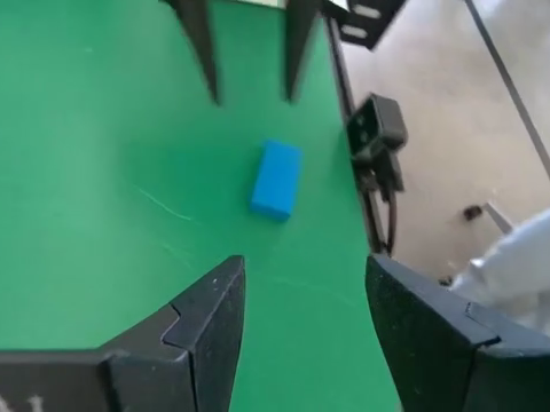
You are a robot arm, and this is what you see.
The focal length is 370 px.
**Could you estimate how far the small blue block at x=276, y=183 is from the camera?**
From the viewpoint of this photo, the small blue block at x=276, y=183 is 27.0 cm away.

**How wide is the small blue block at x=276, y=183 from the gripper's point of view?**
Width-wise, the small blue block at x=276, y=183 comes in at 3.0 cm.

